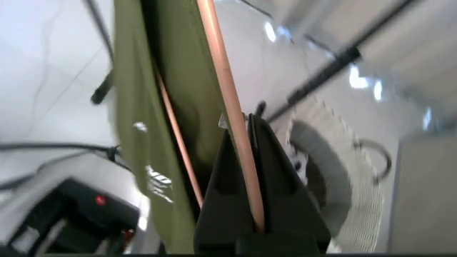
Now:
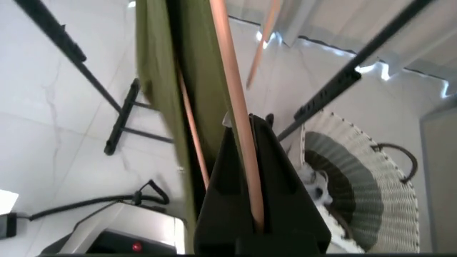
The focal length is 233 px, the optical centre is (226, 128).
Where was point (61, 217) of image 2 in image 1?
[31, 154]
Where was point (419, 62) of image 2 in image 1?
[409, 85]
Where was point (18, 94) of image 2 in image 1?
[12, 21]
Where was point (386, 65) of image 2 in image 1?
[379, 81]
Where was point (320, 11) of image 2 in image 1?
[331, 16]
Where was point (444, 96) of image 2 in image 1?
[426, 123]
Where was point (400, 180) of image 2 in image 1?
[373, 179]
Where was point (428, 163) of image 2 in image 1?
[398, 182]
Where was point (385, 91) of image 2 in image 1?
[374, 108]
